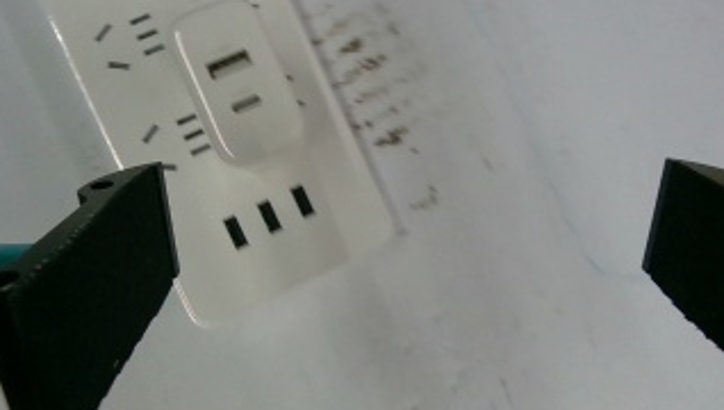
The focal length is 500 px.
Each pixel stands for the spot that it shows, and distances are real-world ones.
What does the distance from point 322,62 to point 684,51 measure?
7.31 inches

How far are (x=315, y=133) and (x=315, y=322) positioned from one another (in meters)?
0.085

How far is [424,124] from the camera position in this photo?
0.750 ft

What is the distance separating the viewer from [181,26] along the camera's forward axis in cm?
18.3

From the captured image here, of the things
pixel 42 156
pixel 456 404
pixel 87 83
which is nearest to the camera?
pixel 87 83

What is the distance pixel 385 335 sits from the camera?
0.743ft

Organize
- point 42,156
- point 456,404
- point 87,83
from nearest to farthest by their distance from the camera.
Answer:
point 87,83, point 42,156, point 456,404

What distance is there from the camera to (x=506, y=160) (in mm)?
235

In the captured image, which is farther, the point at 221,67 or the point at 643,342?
the point at 643,342

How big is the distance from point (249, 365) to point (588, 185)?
0.179 m

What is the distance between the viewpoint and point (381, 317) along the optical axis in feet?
0.742

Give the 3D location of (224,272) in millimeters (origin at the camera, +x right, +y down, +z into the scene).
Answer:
(-52, 25, 189)

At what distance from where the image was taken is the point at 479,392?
23.3cm

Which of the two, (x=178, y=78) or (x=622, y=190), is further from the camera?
(x=622, y=190)

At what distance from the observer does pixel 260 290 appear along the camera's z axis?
7.51 inches

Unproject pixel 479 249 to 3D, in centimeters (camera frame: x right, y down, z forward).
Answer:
(5.5, 2.1, 23.3)

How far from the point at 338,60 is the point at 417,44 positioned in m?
0.038

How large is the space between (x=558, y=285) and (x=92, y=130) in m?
0.222

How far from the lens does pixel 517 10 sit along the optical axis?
23.5 centimetres

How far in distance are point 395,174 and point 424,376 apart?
93 mm

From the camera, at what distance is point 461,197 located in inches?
9.11

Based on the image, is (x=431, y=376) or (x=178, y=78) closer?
(x=178, y=78)

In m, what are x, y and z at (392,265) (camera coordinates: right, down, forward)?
(0.014, 0.027, 0.227)
